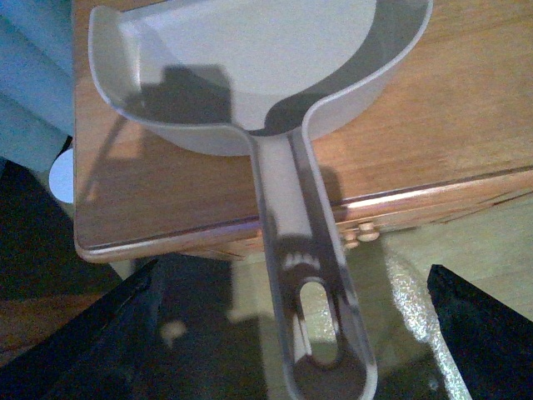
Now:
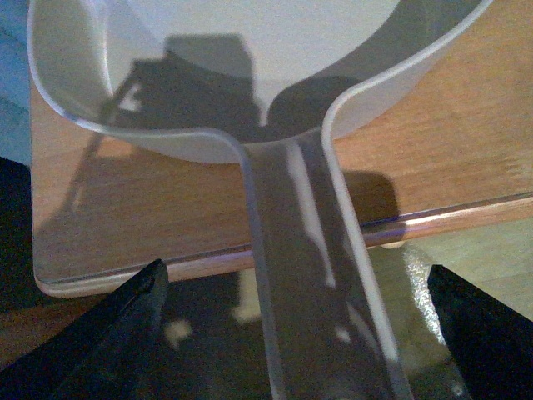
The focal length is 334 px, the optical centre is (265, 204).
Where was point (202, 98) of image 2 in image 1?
[214, 107]
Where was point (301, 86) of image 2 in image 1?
[291, 100]
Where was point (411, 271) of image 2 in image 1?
[392, 274]
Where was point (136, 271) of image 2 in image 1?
[160, 238]
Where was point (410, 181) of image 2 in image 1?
[370, 171]
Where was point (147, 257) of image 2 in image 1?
[169, 227]
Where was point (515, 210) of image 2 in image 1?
[445, 193]
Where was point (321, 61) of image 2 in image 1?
[305, 82]
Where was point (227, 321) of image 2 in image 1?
[220, 320]
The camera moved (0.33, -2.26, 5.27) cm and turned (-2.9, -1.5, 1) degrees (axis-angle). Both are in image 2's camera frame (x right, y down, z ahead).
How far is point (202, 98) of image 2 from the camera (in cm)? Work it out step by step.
Same point in image 1: (214, 107)
Lens distortion: small
Corrected for the turn = (214, 107) rotated by (2.9, 1.5, -1) degrees = (220, 90)
Shift in x = 220 - 202 = 18 px
Pixels from centre = 220 - 265 = -45 px
Depth = (focal length * move right - pixels from centre * move ahead) / shift = (334 * 0.33 - (-45) * 5.27) / 18 = (110.22 - (-237.15)) / 18 = 347.37 / 18 = 19.3 cm
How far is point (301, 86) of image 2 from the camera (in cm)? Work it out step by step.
Same point in image 1: (291, 100)
Lens distortion: small
Corrected for the turn = (291, 100) rotated by (2.9, 1.5, -1) degrees = (298, 80)
Shift in y = 80 - 86 = -6 px, too small to triangulate
Depth ≈ 18.0 cm
